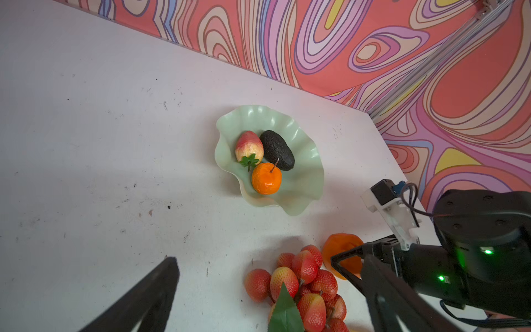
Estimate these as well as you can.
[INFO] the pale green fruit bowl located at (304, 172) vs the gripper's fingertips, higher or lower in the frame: higher
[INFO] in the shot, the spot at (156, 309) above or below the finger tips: below
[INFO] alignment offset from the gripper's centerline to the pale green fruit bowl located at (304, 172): 3.4 inches to the right / 4.4 inches down
